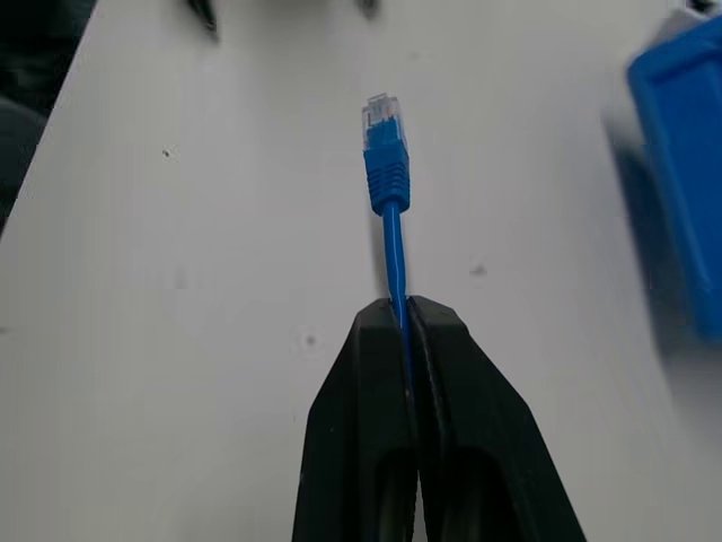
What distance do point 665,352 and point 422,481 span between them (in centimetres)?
13.8

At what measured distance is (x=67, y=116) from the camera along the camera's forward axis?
168 millimetres

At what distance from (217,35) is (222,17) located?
0.038ft

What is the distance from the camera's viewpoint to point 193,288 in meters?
0.147

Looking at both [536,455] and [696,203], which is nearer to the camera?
[536,455]

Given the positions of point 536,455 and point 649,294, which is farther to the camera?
point 649,294

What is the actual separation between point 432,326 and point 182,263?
0.103 metres

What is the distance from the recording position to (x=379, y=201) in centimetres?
11.2

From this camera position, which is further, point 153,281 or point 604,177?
point 604,177

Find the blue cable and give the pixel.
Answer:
(392,242)

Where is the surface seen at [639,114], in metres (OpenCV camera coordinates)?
(0.111, -0.063, 0.173)

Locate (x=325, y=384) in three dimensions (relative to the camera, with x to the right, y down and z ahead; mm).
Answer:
(-5, 18, 72)

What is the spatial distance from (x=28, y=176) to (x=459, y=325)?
0.163m

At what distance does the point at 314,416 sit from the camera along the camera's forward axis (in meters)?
0.066

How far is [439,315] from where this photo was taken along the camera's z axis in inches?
3.25

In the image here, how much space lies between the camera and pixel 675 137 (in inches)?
6.26

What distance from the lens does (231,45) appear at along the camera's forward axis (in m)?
0.191

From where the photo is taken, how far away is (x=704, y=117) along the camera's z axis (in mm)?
155
